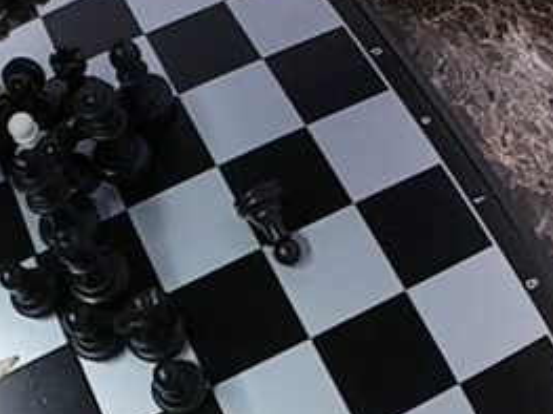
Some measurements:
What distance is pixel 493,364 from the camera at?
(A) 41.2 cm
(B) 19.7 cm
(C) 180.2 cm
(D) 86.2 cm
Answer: B
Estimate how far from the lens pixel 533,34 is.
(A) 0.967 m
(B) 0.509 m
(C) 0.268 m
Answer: C
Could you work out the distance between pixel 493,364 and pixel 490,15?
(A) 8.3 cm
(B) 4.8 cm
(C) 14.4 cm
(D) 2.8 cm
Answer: C
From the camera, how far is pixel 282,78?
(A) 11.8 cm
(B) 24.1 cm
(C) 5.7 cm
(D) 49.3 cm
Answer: B
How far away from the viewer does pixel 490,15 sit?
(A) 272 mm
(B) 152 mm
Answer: A
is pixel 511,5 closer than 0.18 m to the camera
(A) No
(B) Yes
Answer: A
